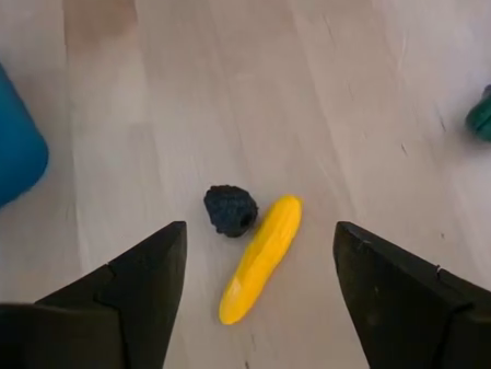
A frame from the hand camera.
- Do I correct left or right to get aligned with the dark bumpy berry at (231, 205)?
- The dark bumpy berry at (231, 205) is positioned to the gripper's left.
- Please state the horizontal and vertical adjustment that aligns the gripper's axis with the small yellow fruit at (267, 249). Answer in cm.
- To line the gripper up with the small yellow fruit at (267, 249) in its own frame, it should move 0.6 cm right and 2.9 cm down.
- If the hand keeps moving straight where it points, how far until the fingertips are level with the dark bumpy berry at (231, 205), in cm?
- In the pointing direction, the distance still to close between the jaws and the dark bumpy berry at (231, 205) is 4.8 cm.
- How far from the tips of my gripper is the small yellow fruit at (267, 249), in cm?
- The separation between the fingertips and the small yellow fruit at (267, 249) measures 5.1 cm.
